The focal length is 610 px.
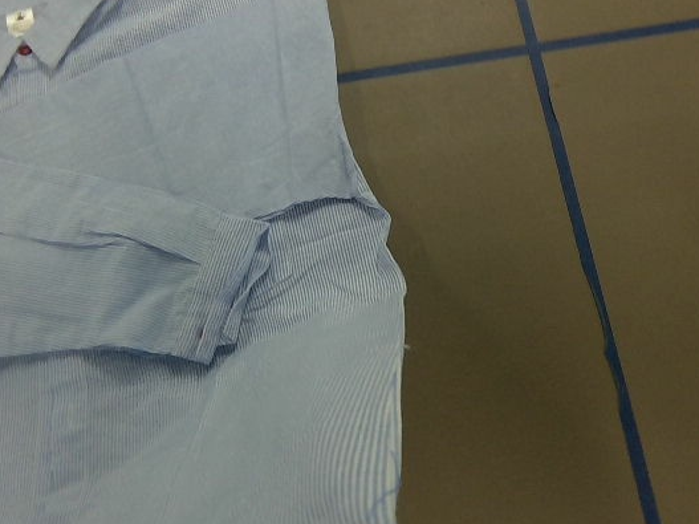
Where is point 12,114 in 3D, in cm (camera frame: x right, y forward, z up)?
(-29.1, 51.8, 12.7)

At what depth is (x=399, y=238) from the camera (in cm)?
47.9

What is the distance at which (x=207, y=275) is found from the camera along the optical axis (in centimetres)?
47.4

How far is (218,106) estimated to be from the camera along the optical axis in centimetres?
51.4

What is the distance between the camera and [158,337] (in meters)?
0.463

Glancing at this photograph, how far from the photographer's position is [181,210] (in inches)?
19.20

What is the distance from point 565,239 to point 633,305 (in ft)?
0.222

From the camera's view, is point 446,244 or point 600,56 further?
point 600,56

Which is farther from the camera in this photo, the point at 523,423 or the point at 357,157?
the point at 357,157

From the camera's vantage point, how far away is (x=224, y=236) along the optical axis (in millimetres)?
481

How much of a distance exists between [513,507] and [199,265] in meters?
0.286

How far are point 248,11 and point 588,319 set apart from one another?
0.383 meters

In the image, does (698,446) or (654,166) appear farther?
(654,166)

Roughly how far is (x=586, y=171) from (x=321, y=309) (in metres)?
0.236

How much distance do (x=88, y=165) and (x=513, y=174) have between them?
348 millimetres

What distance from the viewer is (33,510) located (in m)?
0.437

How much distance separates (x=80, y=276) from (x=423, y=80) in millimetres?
321

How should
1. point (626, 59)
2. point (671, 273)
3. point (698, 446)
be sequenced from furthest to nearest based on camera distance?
point (626, 59), point (671, 273), point (698, 446)

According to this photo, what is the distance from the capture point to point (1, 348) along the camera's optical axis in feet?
1.524

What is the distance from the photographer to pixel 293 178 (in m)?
0.490

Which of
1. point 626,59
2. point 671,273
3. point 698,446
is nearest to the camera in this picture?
point 698,446

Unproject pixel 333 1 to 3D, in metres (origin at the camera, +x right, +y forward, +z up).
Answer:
(-0.014, 0.537, 0.231)

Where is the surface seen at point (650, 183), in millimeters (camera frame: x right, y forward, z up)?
(235, 481, 61)
